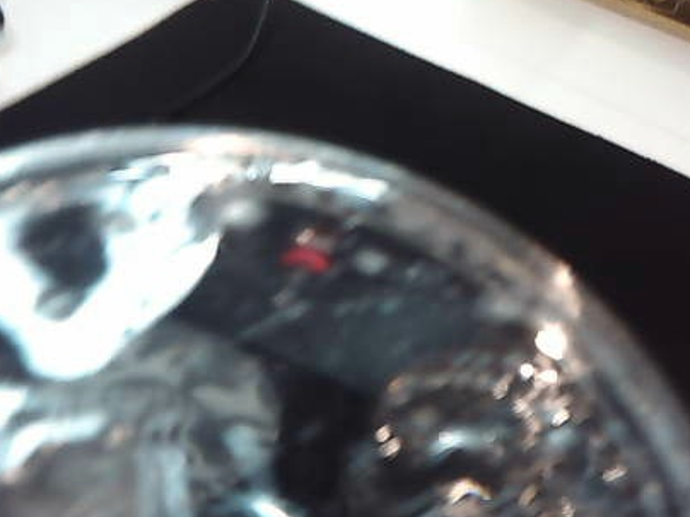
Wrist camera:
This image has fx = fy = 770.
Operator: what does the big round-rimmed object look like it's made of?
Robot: clear glass or plastic
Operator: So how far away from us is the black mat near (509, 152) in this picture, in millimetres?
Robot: 304 millimetres.
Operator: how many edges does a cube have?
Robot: 12 edges
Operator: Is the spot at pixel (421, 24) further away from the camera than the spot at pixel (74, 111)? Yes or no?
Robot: Yes.
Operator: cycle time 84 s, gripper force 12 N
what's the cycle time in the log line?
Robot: 84 s
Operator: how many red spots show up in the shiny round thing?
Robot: one
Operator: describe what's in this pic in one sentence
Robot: A blurry close-up of a shiny, transparent round-edged object with bright reflections and a small red spot, over a black surface with white areas behind it.
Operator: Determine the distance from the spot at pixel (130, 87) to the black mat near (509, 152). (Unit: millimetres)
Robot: 144 millimetres.
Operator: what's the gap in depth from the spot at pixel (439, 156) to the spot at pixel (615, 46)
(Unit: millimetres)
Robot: 112 millimetres.
